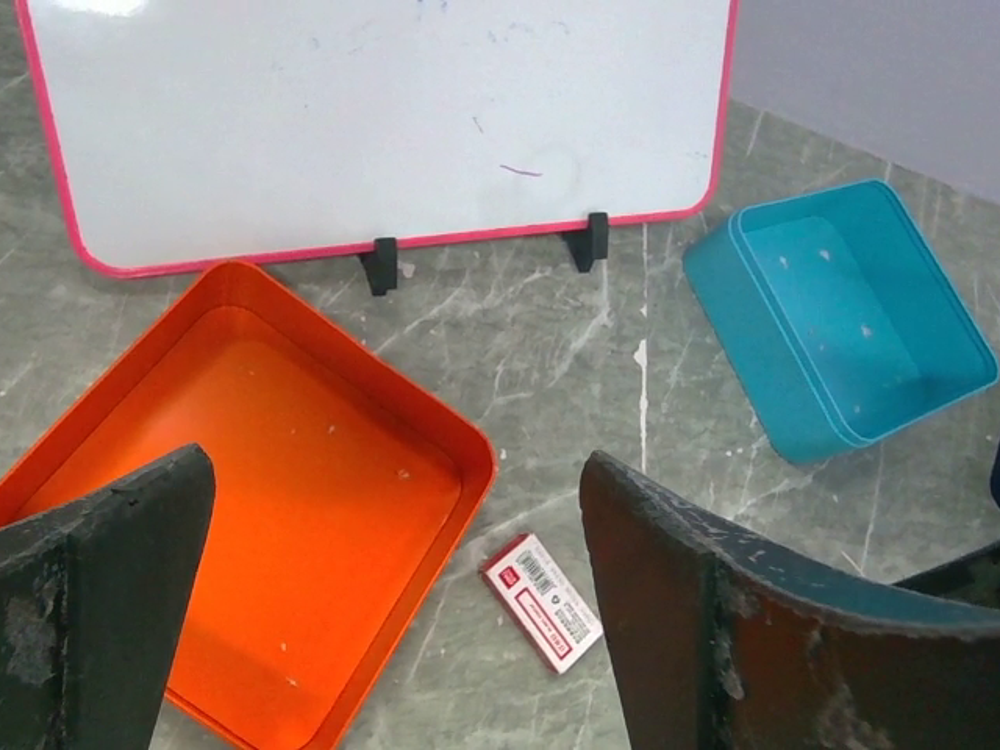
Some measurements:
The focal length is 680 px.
Query: Would the small red-and-white box seen at (522, 574) be narrow enough to fit between fingers spread 0.06 m apart? Answer yes or no.
Result: Yes
Query: Judging by the photo, is the small red-and-white box seen at (522, 574) more to the left or more to the right than the orange tray seen at (357, 467)?
Result: Right
